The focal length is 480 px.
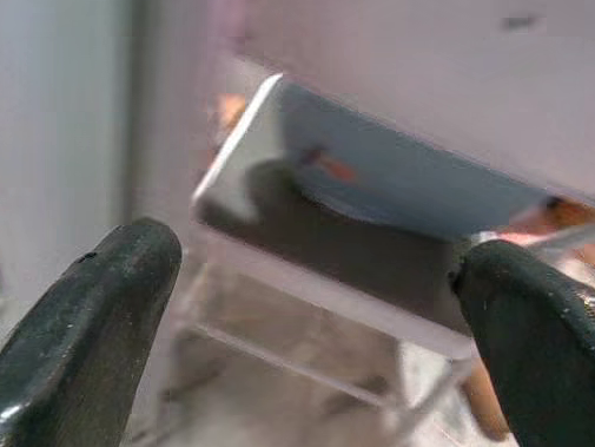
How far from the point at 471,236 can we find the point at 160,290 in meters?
0.509

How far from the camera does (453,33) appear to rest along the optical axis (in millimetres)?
280

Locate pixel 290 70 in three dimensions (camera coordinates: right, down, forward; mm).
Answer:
(-5, -111, 345)

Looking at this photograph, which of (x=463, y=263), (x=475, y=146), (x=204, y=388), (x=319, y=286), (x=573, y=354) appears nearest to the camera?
(x=573, y=354)

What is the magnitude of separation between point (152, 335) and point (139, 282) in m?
0.015

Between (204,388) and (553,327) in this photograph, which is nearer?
(553,327)

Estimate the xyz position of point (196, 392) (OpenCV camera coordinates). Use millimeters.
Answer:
(-183, 305, 835)

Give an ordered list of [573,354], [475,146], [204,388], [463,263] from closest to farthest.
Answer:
[573,354] < [463,263] < [475,146] < [204,388]

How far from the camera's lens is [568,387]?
0.221 feet

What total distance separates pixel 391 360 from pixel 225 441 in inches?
14.64

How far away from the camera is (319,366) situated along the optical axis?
0.917m

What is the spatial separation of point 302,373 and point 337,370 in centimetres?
7.2

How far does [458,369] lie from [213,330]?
0.458 metres

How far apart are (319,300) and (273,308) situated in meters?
0.469

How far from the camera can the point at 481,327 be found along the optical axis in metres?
0.094

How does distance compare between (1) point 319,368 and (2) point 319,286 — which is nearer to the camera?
(2) point 319,286

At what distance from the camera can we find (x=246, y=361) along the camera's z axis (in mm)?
891

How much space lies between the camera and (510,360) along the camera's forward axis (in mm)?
82

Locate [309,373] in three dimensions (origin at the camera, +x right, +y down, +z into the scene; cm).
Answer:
(2.2, 28.7, 89.4)

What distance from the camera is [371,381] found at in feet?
3.036

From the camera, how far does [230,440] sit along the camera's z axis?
80.6cm

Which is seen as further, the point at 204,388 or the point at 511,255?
the point at 204,388

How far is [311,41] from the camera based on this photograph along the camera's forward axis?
0.322 m
